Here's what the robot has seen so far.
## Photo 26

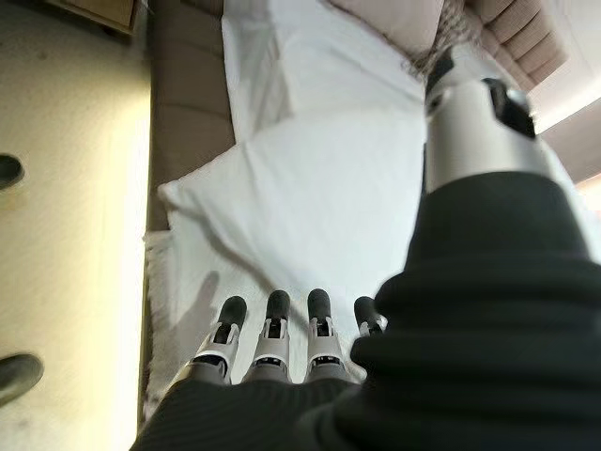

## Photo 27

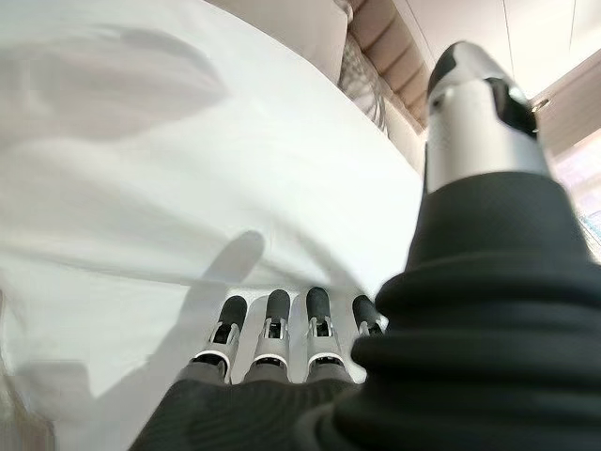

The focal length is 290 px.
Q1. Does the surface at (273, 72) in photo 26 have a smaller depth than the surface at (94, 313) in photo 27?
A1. no

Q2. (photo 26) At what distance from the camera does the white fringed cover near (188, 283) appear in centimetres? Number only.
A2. 38.5

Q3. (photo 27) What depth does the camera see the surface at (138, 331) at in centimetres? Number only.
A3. 16.4

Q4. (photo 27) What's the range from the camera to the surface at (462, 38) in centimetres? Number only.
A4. 171.2

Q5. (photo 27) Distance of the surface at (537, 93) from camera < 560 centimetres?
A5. yes

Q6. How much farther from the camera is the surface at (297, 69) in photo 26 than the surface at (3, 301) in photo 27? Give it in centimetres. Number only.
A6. 43.2

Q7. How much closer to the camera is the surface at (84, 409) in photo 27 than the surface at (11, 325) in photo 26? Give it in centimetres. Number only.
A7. 31.3

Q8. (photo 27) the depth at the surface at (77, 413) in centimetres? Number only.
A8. 15.9

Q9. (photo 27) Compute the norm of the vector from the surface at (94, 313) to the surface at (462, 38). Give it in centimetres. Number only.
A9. 222.8

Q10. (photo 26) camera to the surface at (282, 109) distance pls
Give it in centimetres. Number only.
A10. 56.5

